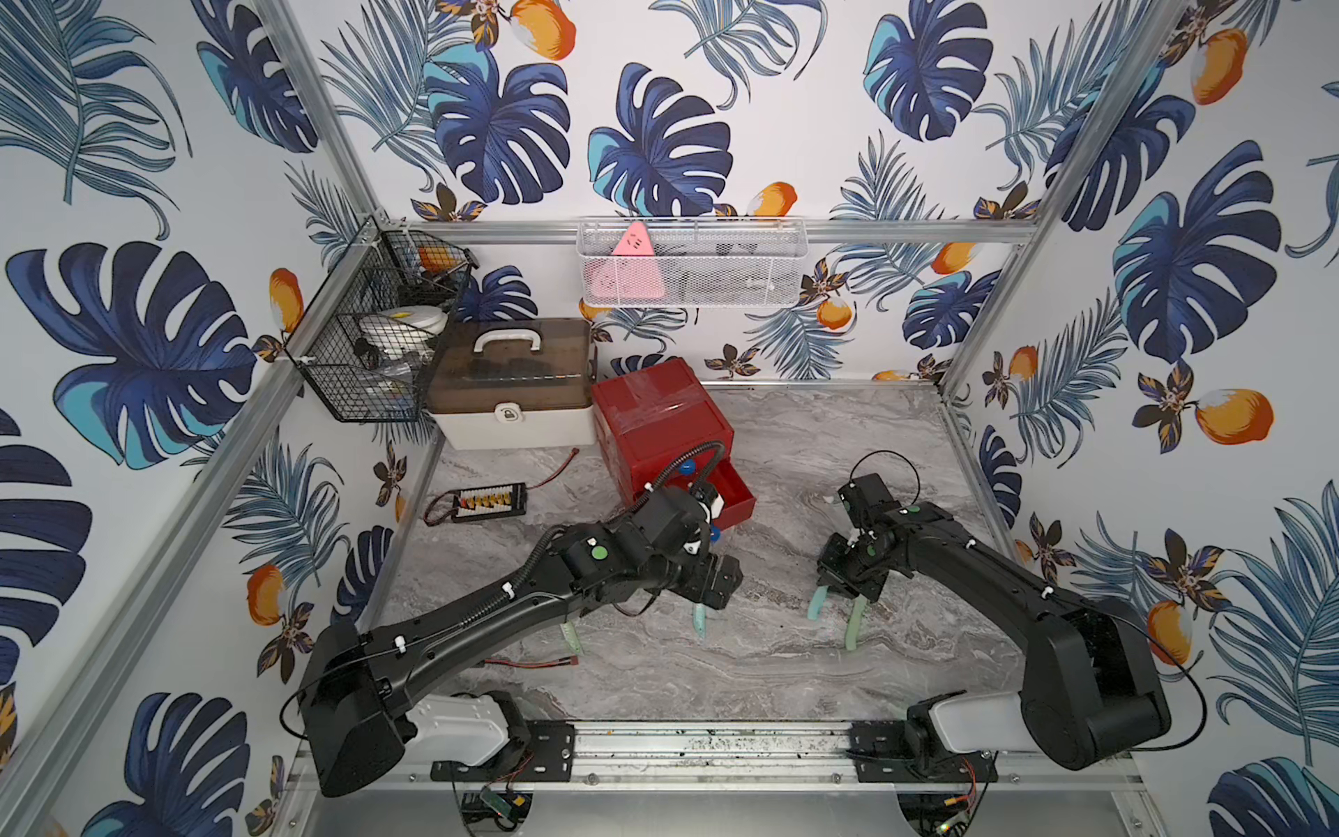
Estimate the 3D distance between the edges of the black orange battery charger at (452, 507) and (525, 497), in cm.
14.2
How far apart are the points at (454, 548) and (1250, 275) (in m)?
1.208
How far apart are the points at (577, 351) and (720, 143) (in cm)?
43.2
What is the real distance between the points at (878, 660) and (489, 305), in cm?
100.7
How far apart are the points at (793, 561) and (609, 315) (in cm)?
63.9
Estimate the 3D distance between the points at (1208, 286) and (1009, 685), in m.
0.618
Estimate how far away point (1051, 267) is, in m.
0.923
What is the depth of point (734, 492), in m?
0.943
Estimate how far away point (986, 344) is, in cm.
113.1
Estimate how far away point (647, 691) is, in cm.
82.1
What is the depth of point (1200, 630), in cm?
66.0
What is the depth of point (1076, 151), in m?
0.842
